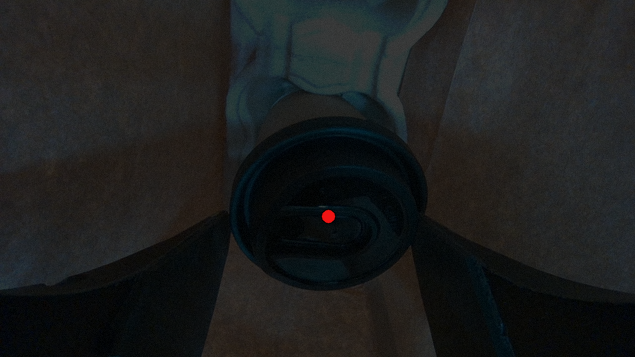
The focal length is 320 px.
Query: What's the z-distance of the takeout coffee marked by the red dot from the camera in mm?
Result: 130 mm
